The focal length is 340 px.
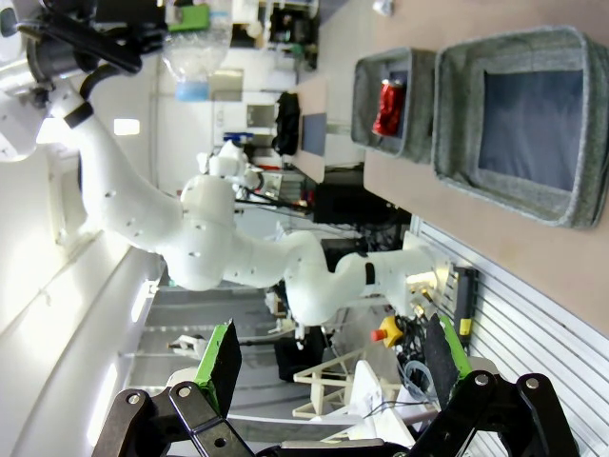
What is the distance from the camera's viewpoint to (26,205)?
5.721 feet

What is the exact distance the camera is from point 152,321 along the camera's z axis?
4.322 metres

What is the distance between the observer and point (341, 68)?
3.598 m

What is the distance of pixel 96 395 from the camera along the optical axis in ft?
8.395

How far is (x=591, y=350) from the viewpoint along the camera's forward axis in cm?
40.9

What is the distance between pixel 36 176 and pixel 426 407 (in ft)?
8.366

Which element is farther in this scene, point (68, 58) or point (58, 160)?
point (58, 160)

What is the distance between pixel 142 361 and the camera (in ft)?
11.710

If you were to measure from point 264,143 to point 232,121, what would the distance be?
2.297 ft

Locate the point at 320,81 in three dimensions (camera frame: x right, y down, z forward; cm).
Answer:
(9.8, -88.6, 186.2)

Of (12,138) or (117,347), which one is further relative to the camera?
(117,347)

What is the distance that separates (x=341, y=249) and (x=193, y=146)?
12.910 feet

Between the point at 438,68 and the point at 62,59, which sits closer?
the point at 62,59

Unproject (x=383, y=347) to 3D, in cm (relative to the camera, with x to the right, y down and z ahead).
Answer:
(69.3, 94.6, 285.6)

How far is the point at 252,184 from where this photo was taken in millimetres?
2097

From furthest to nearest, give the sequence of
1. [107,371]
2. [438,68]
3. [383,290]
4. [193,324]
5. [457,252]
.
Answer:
[193,324], [107,371], [383,290], [457,252], [438,68]

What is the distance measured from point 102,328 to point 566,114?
3653 millimetres

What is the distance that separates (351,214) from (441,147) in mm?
1461

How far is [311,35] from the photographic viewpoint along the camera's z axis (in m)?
4.387

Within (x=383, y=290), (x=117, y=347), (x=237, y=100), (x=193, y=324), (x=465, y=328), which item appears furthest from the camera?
(x=237, y=100)

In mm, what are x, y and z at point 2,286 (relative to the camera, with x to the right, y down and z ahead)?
(-1697, 275, 1435)

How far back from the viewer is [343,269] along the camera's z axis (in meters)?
0.851

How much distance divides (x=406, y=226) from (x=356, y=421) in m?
1.676
